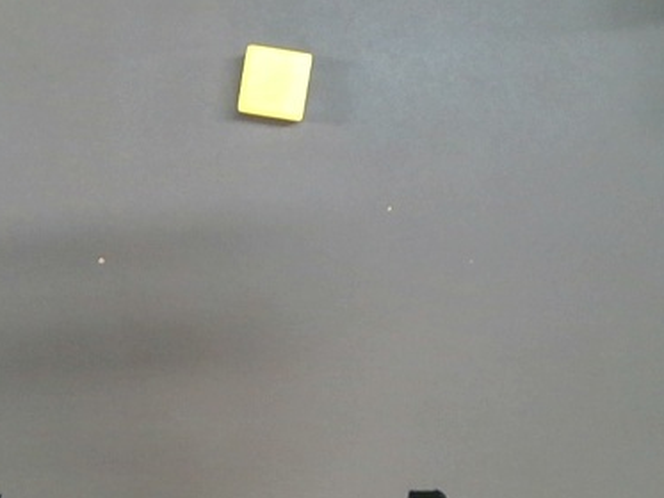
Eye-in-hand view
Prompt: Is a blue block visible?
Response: No

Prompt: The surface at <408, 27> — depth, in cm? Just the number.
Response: 55.3

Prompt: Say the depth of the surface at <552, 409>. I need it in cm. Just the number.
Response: 61.7

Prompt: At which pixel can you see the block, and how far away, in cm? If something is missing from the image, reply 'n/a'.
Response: <276, 84>, 52.6 centimetres

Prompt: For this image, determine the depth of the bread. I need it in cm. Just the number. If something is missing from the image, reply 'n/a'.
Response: n/a

